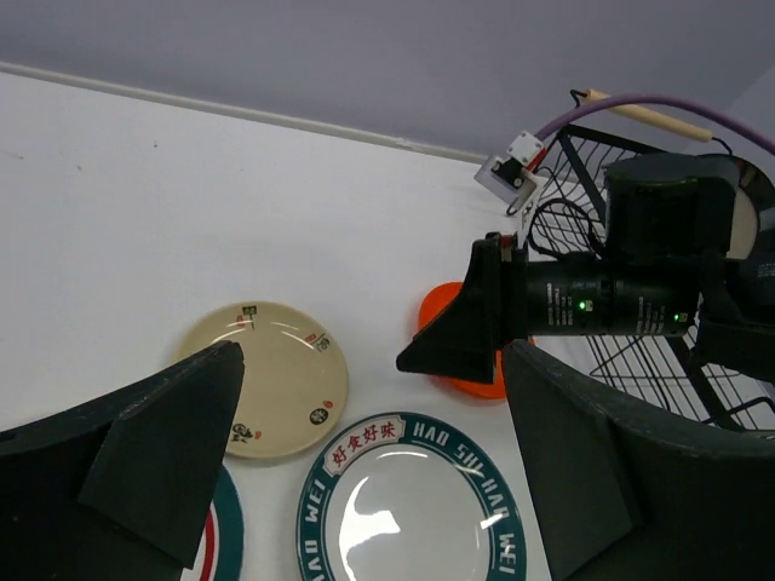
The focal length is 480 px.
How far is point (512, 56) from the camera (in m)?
0.677
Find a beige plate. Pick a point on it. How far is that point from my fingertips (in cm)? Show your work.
Where the fingertips would meet: at (372, 349), depth ≈ 14.9 cm
Beige plate: at (294, 384), depth ≈ 43.1 cm
Forward = object depth - fingertip depth = 43.1 - 14.9 = 28.2 cm
Right of the fingertips ≈ -8.2 cm
Down from the fingertips ≈ 6.3 cm
Total distance = √(forward² + right² + down²) = √(28.2² + (-8.2)² + 6.3²) = 30.0 cm
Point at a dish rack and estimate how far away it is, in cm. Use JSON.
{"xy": [655, 369], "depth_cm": 63.8}
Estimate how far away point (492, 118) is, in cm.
75.8
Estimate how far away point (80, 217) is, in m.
0.450
